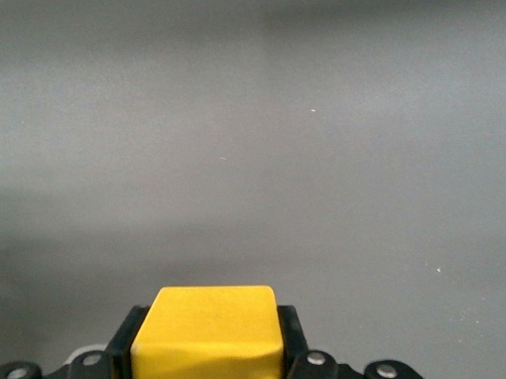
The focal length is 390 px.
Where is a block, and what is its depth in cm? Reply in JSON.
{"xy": [206, 349], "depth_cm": 12.0}
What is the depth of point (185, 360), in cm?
12.0
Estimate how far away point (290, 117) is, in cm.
47.7
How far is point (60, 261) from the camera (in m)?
0.56
